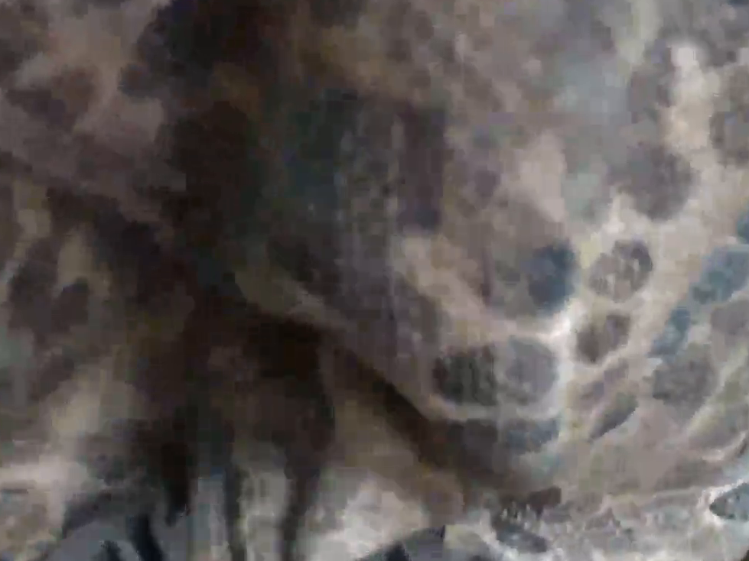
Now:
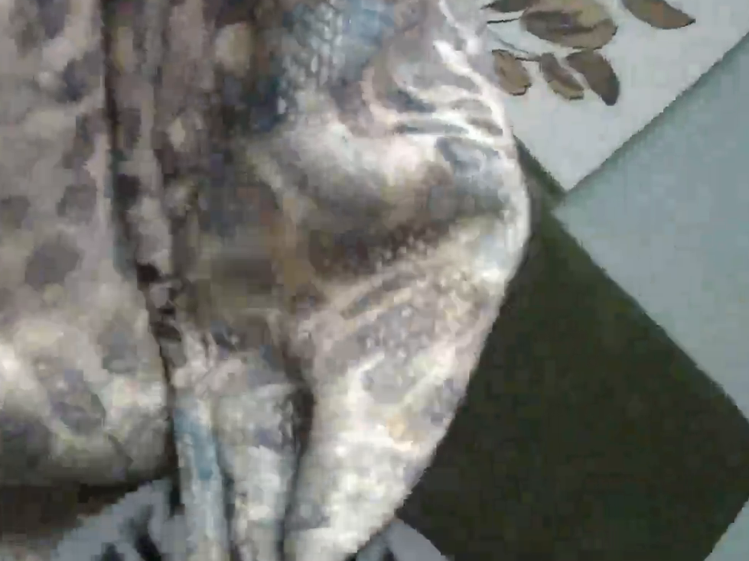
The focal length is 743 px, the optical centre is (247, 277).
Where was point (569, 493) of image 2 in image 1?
out of view
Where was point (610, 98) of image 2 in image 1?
out of view
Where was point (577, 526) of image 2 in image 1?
out of view
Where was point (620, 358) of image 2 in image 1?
out of view
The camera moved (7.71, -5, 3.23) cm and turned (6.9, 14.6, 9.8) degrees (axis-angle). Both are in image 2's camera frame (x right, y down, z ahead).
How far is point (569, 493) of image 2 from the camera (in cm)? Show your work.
Same point in image 1: out of view, so can't triangulate
Estimated depth ~ 51.2 cm
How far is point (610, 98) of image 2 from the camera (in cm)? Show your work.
Same point in image 1: out of view, so can't triangulate
Estimated depth ~ 89.7 cm
